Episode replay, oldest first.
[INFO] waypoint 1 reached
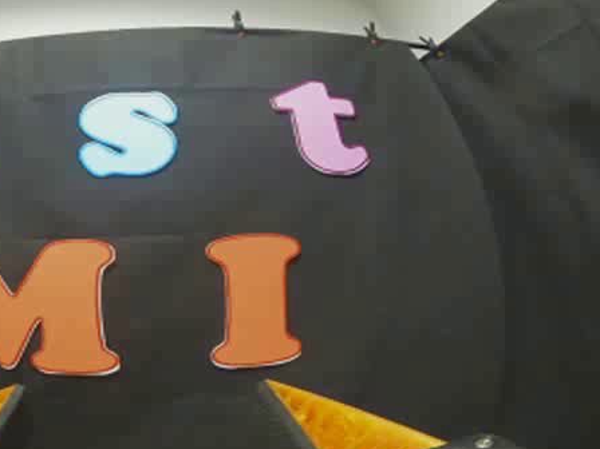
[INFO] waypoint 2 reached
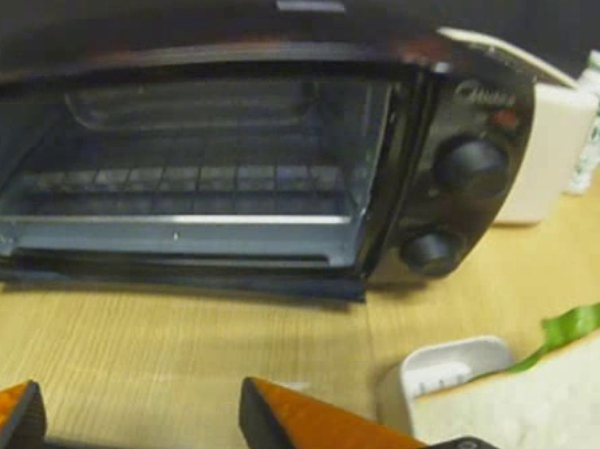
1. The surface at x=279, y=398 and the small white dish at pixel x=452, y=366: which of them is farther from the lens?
The small white dish at pixel x=452, y=366.
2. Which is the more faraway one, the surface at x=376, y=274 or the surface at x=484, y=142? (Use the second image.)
The surface at x=376, y=274.
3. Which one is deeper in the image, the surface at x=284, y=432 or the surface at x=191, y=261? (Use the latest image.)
The surface at x=191, y=261.
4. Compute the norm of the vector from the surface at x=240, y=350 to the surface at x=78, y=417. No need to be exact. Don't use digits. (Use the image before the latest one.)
Thirty-one centimetres.
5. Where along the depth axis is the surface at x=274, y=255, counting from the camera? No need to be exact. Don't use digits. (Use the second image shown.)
Twenty-eight centimetres.
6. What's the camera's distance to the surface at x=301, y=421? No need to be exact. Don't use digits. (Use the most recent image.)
Eleven centimetres.
